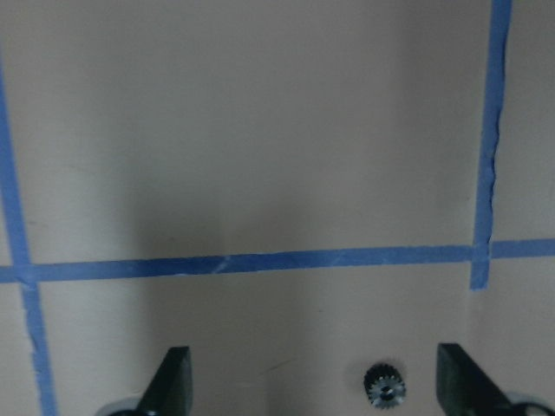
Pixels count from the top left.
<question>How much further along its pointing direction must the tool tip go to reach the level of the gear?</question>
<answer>60 millimetres</answer>
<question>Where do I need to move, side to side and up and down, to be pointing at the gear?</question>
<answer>right: 46 millimetres, then down: 48 millimetres</answer>
